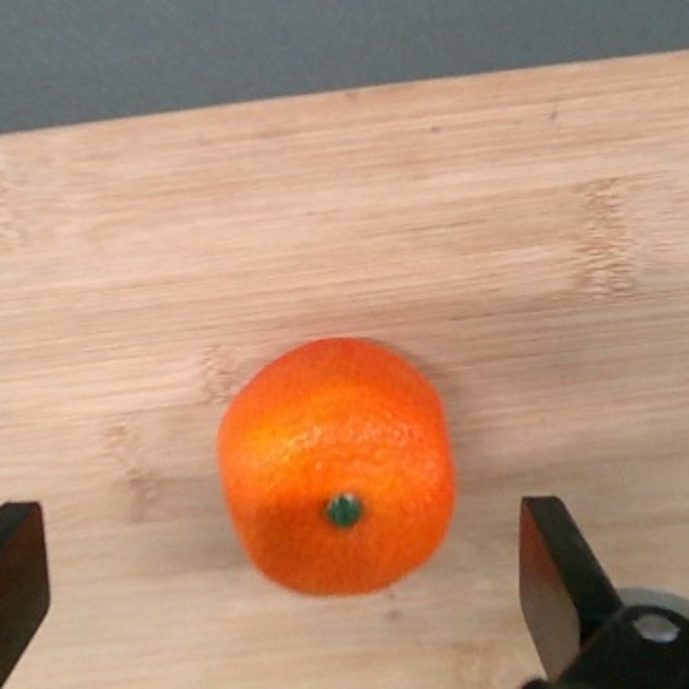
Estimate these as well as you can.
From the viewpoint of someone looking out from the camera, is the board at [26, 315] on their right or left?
left
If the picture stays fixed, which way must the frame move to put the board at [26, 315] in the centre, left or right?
left
